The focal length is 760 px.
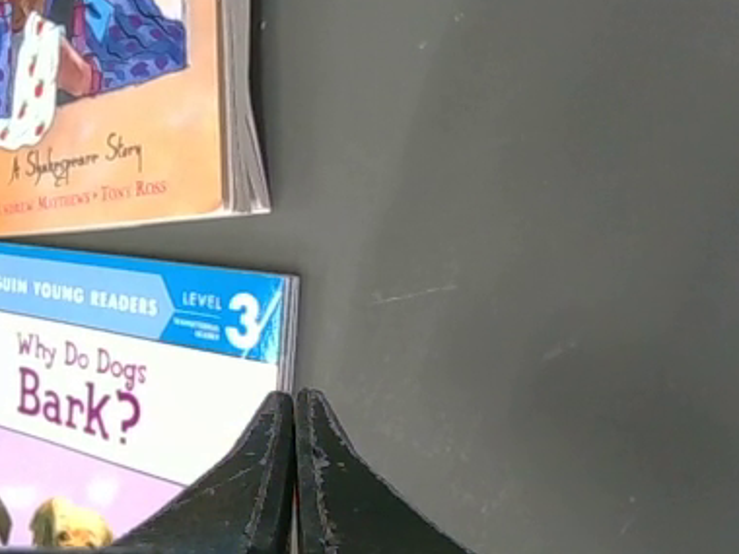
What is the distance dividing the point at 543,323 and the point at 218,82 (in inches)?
3.95

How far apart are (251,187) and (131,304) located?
5.6cm

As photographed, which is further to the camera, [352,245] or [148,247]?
[148,247]

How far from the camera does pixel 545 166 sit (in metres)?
0.177

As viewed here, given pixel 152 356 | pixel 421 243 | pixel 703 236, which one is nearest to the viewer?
pixel 703 236

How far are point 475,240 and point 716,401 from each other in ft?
0.205

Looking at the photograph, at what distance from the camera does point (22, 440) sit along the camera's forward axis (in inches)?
9.82

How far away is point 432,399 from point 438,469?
0.057ft

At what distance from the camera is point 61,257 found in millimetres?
239

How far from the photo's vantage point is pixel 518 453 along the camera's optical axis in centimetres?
18.0

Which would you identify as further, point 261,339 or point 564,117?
point 261,339

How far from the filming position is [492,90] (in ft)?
0.597

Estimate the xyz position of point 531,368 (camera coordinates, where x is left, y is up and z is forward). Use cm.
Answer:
(-3.7, -2.1, 17.9)

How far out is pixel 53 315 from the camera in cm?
24.1

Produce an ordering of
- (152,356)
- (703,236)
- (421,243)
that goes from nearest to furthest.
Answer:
(703,236) < (421,243) < (152,356)

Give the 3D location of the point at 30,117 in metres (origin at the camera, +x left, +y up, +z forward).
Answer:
(0.110, 0.052, 0.240)

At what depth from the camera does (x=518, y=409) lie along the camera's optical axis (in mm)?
180

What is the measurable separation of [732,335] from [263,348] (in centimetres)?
11.1

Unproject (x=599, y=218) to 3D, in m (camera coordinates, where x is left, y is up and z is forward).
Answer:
(-0.050, 0.013, 0.172)

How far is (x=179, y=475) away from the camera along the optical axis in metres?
0.217

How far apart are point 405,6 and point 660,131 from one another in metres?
0.068

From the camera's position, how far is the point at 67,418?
0.239 meters
